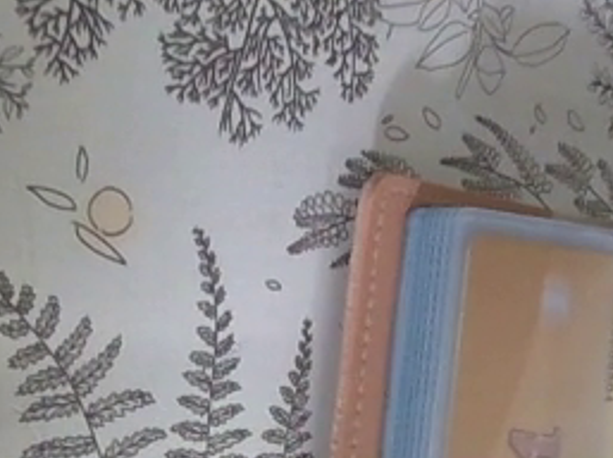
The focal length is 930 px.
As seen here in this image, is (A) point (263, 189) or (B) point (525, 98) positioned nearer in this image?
(A) point (263, 189)

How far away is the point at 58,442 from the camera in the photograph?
0.134 metres

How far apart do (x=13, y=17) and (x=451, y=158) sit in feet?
0.307

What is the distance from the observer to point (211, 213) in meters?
0.150

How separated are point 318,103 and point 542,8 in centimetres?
6.9

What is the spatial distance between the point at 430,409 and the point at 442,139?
0.176ft

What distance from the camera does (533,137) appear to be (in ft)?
0.668

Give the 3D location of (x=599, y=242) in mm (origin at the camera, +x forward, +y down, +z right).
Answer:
(187, 2, 58)

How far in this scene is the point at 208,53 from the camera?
0.486ft

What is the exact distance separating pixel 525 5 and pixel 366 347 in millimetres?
87

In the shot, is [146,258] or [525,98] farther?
[525,98]

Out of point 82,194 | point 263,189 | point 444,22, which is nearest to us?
point 82,194

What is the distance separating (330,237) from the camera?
0.167 meters

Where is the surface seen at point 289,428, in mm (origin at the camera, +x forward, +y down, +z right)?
(163, 34, -3)

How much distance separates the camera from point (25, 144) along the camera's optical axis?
0.129 m

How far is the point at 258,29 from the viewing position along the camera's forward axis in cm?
15.4

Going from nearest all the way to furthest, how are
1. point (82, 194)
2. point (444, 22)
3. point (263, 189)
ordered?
point (82, 194) → point (263, 189) → point (444, 22)

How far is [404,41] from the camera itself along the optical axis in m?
0.177

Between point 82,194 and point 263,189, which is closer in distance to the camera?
point 82,194

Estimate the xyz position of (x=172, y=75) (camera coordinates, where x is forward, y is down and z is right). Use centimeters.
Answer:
(14.4, -2.4, -2.1)

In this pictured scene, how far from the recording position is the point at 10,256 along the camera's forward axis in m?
0.128
